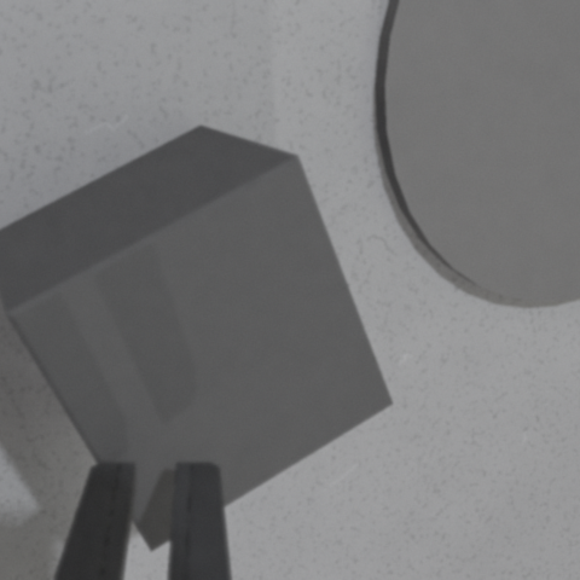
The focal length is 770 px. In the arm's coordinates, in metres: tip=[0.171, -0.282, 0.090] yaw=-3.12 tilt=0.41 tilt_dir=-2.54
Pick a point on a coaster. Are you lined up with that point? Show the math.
Coaster: pixel (551, 134)
Spot straight below the gripper: (150, 457)
Offset right in the image ≈ 0.102 m
Offset up in the image ≈ 0.037 m
Image right, in the arm's axes = (cos(yaw), sin(yaw)) = (cos(-3.12), sin(-3.12)) = (-1.000, -0.022)
Image up, in the arm's axes = (-sin(yaw), cos(yaw)) = (0.022, -1.000)
Move = offset right · image right + offset up · image up = 0.102 · (-1.000, -0.022) + 0.037 · (0.022, -1.000) = (-0.101, -0.039) m
Goal = tip + move = (0.171, -0.282) + (-0.101, -0.039) = (0.070, -0.321) m
Distance to move = √((-0.101)² + (-0.039)²) = 0.108 m
Lined up (within 0.02 m)? 0.108 ≥ 0.02, so no
